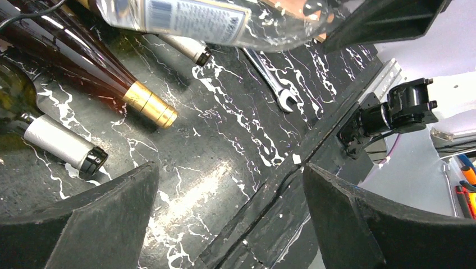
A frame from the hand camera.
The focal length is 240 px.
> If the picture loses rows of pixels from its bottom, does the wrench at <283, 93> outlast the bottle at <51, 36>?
no
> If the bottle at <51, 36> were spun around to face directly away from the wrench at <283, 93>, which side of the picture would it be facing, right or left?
left
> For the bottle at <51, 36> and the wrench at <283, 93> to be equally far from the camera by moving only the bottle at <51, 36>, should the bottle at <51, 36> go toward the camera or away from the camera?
away from the camera
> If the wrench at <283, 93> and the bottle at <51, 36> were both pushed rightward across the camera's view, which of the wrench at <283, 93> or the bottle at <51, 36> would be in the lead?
the wrench
